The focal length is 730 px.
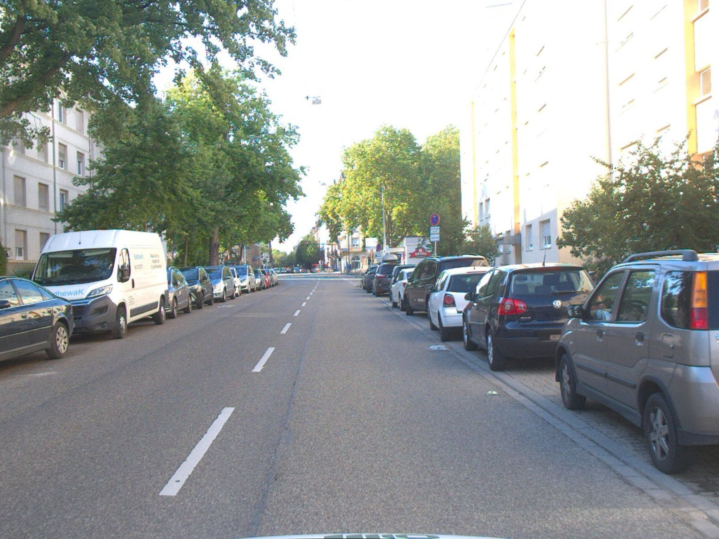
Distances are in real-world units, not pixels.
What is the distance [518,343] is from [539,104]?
29331 mm

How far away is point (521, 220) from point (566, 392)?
35568 mm

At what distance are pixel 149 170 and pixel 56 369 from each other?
2602 centimetres

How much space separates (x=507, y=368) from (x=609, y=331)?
4.12 m

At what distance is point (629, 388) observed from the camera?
20.1ft

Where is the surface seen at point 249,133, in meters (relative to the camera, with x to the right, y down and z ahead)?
(-9.13, -10.74, 59.74)

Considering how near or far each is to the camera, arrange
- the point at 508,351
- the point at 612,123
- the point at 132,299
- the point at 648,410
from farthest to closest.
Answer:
the point at 612,123 → the point at 132,299 → the point at 508,351 → the point at 648,410

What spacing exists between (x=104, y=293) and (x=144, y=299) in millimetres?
2646

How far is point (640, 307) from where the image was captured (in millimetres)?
6229

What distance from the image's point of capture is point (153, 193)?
120 ft

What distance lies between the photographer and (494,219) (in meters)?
52.4

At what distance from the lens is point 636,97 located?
99.9 ft

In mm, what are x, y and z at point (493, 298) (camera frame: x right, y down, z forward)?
(1953, 409, 10638)

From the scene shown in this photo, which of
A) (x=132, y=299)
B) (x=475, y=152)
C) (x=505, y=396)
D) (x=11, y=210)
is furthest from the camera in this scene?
(x=475, y=152)

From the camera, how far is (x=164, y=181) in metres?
36.7

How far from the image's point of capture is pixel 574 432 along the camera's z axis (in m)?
6.71

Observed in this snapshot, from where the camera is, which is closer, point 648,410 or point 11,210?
point 648,410

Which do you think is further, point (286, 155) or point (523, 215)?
point (286, 155)

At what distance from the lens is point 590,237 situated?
1170 inches

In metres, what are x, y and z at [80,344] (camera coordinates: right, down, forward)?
(-5.67, 1.45, 14.64)

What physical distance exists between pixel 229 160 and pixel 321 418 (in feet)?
169

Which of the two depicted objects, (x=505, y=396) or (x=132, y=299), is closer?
(x=505, y=396)

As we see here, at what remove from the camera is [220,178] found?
48.6 meters
